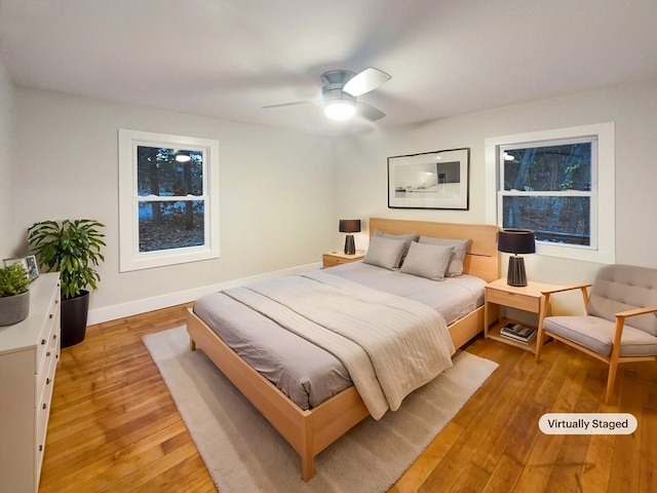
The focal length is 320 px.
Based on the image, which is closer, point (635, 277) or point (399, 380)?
point (399, 380)

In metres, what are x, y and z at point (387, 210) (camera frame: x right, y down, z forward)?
(0.91, -0.56, 4.87)

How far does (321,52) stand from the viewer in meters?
2.27

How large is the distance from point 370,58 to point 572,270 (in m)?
2.85

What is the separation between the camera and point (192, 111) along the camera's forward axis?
12.9 feet

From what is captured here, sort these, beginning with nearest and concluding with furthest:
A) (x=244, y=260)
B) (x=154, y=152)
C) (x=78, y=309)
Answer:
(x=78, y=309)
(x=154, y=152)
(x=244, y=260)

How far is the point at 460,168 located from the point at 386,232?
4.50ft

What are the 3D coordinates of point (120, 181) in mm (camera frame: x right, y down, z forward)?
(-2384, -748, 3617)

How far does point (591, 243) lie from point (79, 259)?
5126 millimetres

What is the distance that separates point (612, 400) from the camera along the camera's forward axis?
224cm

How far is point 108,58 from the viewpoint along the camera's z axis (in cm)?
241

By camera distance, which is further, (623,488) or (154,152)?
(154,152)

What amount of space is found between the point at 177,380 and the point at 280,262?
289cm

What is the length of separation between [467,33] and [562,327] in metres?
2.28

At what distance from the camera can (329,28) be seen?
1.96 meters

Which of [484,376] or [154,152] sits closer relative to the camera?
[484,376]

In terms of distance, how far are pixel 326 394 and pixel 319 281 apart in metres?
1.69

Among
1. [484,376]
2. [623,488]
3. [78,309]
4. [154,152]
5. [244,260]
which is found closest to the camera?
[623,488]

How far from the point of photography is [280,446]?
188cm

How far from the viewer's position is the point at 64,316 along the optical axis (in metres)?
2.99

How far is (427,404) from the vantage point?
224cm

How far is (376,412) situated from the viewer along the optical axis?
1.83m

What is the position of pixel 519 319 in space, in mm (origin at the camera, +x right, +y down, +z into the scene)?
(2165, 830, 3566)
